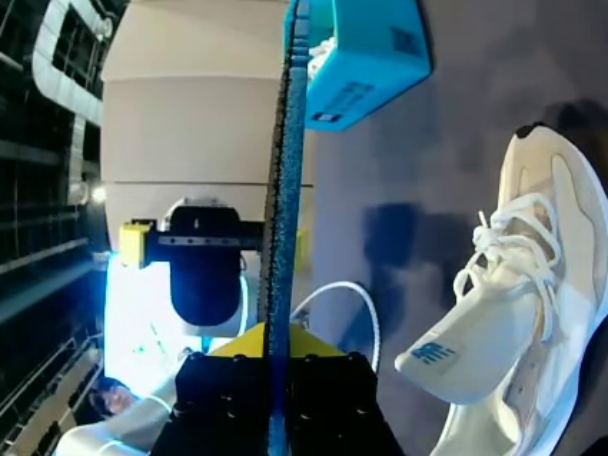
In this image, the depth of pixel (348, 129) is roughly 25 in.
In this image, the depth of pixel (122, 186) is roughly 66 in.
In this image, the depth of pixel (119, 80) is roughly 56 in.
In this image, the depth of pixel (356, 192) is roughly 24 in.
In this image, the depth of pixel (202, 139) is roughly 67 in.
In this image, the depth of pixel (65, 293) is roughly 185 in.
